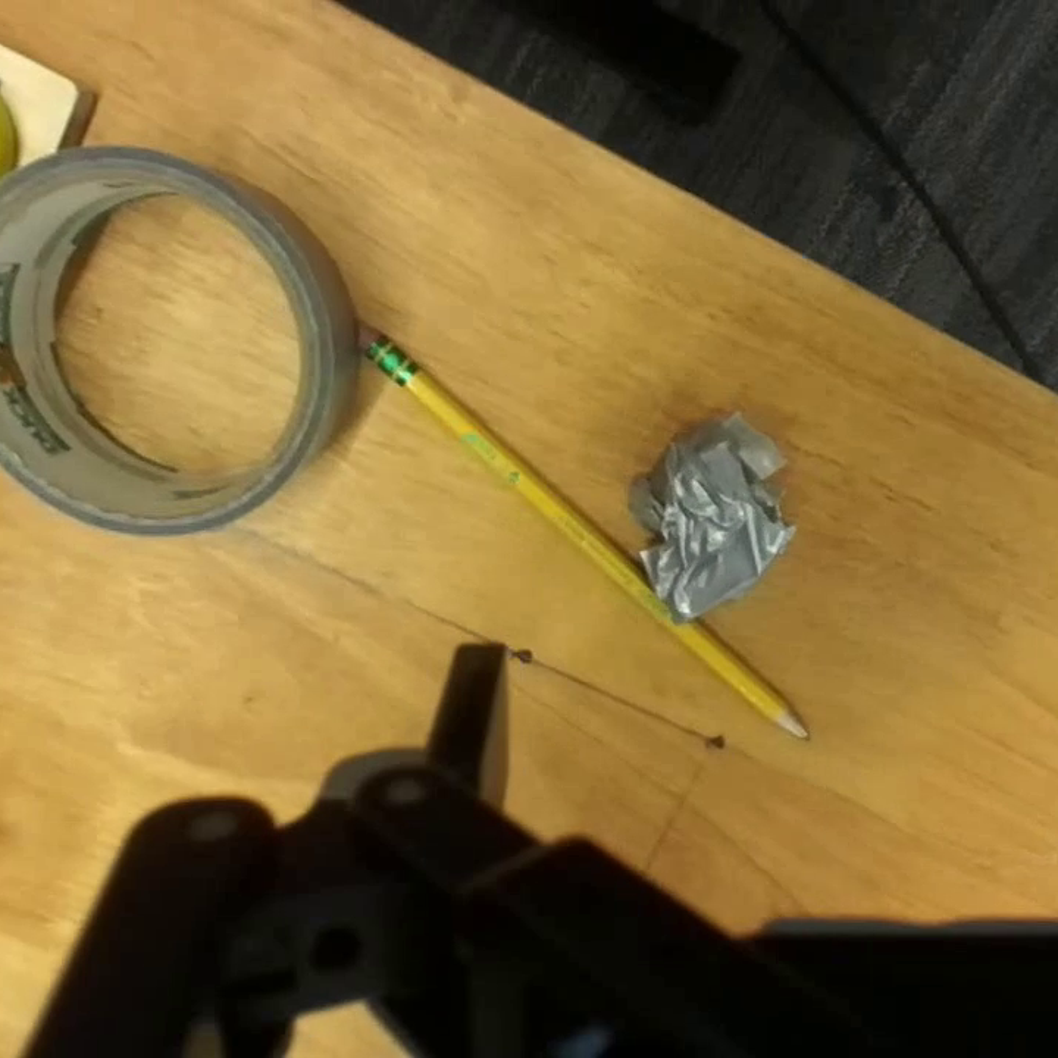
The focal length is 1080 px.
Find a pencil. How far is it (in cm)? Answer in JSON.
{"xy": [397, 365], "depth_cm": 29.9}
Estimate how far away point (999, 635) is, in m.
0.339
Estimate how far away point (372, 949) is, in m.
0.115
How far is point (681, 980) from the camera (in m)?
0.080
